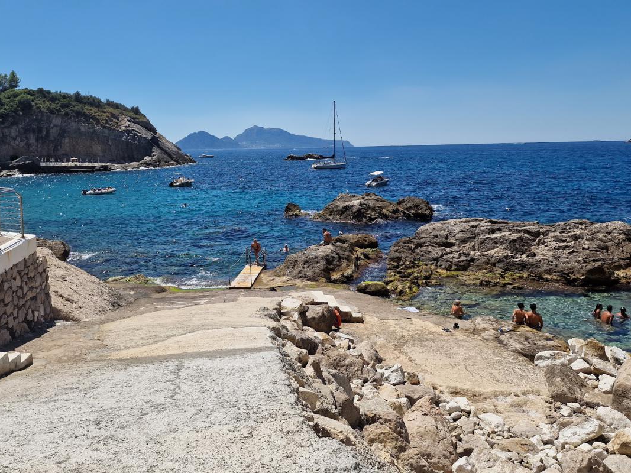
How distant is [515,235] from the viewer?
79.7ft

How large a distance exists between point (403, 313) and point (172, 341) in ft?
37.5

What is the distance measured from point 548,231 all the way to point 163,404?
2393 centimetres

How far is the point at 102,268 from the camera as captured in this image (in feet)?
82.6

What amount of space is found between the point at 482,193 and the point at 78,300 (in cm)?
5355

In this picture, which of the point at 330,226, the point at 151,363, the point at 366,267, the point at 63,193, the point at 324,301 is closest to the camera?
the point at 151,363

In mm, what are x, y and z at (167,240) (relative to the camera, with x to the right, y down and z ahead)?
(-10597, 277, 33287)

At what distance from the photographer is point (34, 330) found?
9.01 m

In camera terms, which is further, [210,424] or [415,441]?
[415,441]

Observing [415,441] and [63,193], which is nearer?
[415,441]

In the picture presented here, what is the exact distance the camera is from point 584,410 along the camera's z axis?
8.79 m

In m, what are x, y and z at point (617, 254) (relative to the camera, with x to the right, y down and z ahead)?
(14.00, 0.84, 22.62)

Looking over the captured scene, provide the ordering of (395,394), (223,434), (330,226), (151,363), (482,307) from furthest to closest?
1. (330,226)
2. (482,307)
3. (395,394)
4. (151,363)
5. (223,434)

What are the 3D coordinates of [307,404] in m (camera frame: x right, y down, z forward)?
(-0.08, 1.72, 4.83)

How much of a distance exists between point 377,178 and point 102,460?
6459 cm

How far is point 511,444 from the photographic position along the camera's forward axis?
7.19 m

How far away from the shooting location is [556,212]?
42.8 m

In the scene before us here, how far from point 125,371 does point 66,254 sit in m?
22.0

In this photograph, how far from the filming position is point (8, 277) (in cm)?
830

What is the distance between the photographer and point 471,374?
11.1 m

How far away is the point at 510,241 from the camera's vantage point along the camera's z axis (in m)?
24.1

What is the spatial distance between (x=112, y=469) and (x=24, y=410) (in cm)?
164

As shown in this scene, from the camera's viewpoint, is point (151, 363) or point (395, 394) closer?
point (151, 363)
